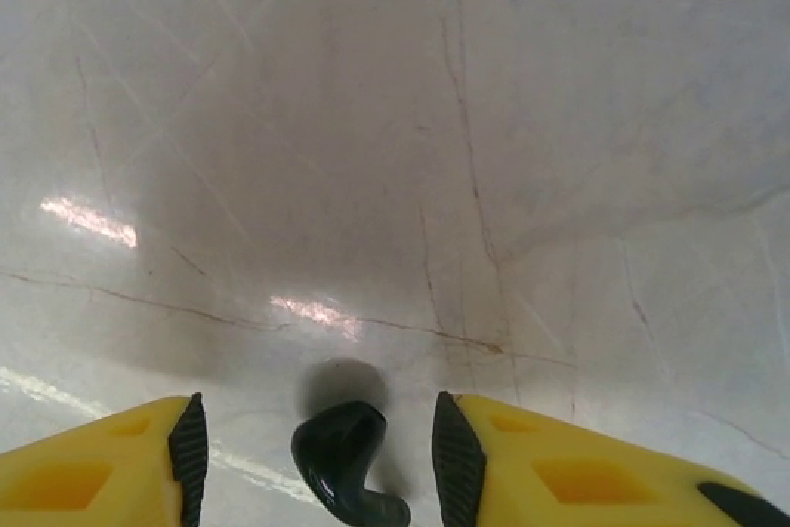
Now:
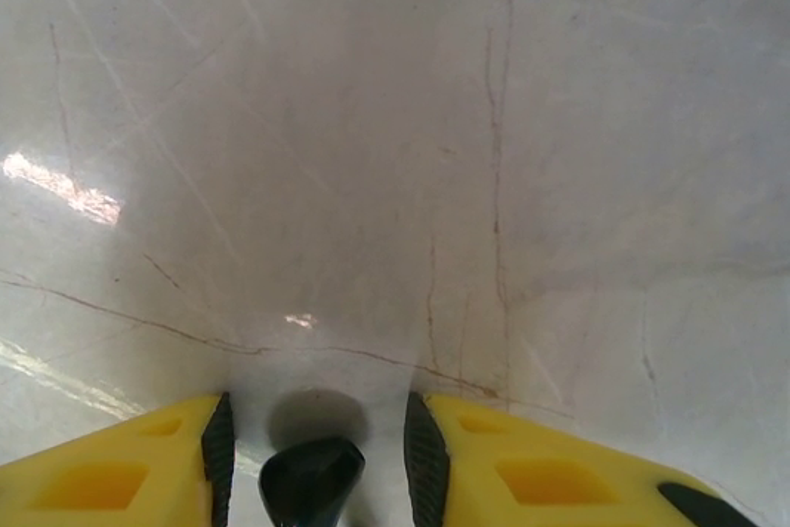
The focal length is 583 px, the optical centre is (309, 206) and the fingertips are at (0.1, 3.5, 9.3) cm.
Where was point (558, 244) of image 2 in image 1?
[535, 203]
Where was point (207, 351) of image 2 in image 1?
[235, 331]
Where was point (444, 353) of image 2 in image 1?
[447, 314]
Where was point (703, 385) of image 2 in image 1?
[695, 325]
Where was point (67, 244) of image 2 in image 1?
[105, 246]
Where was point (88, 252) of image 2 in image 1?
[123, 250]
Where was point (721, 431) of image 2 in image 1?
[723, 370]
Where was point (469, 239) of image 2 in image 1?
[453, 205]
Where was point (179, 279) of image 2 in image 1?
[204, 266]
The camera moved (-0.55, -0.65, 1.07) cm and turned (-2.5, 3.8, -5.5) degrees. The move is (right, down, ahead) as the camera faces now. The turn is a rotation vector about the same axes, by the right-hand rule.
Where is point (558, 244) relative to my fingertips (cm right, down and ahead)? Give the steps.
Same point in image 1: (535, 203)
Lens distortion: small
Without the rotation = (535, 203) rotated by (2.5, -3.8, 5.5) degrees = (492, 197)
Disparity in x = 492 - 558 = -66 px
Pixels from centre = 492 - 309 = 183 px
Depth = (focal length · move right - pixels from centre · move ahead) / disparity = (583 · (-0.55) - 183 · 1.07) / (-66) = (-320.65 - 195.81) / (-66) = -516.46 / (-66) = 7.8 cm
Right of the camera = (x - centre x) · depth / focal length = (558 - 309) · 7.8 / 583 = 3.3 cm
Down from the camera = (y - centre y) · depth / focal length = (244 - 206) · 7.8 / 583 = 0.5 cm
Offset = (right, down, depth) - fingertips = (3.3, 0.5, 7.8) - (0.1, 3.5, 9.3) = (3.2, -3.0, -1.5) cm
Between the fingers? no
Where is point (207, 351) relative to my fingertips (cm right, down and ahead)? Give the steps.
Same point in image 1: (235, 331)
Lens distortion: small
Without the rotation = (235, 331) rotated by (2.5, -3.8, 5.5) degrees = (186, 296)
Disparity in y = 296 - 351 = -55 px
Pixels from centre = 296 - 206 = 90 px
Depth = (focal length · move down - pixels from centre · move ahead) / disparity = (583 · (-0.65) - 90 · 1.07) / (-55) = (-378.95 - 96.3) / (-55) = -475.25 / (-55) = 8.6 cm
Right of the camera = (x - centre x) · depth / focal length = (207 - 309) · 8.6 / 583 = -1.5 cm
Down from the camera = (y - centre y) · depth / focal length = (351 - 206) · 8.6 / 583 = 2.1 cm
Offset = (right, down, depth) - fingertips = (-1.5, 2.1, 8.6) - (0.1, 3.5, 9.3) = (-1.6, -1.4, -0.7) cm
Between the fingers? maybe
